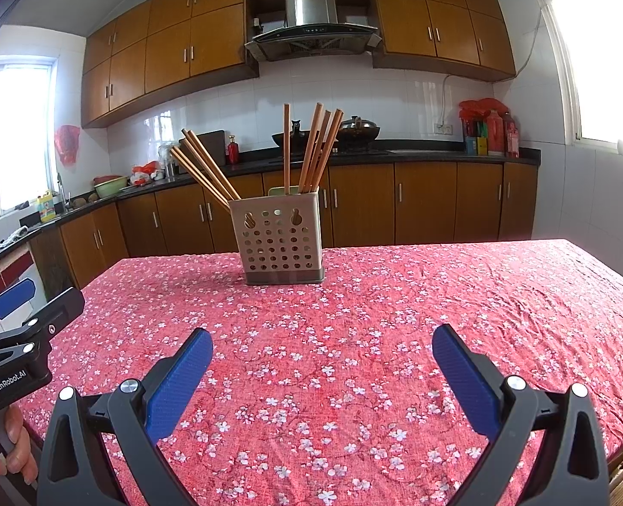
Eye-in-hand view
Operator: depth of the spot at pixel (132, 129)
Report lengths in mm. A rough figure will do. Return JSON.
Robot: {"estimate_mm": 1874}
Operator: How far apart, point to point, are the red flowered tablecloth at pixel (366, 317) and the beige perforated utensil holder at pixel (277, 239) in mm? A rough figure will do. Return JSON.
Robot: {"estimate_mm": 174}
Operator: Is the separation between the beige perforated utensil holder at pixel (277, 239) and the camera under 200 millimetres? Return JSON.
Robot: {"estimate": false}
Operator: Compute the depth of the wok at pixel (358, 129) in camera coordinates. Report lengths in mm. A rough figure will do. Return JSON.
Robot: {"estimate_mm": 1512}
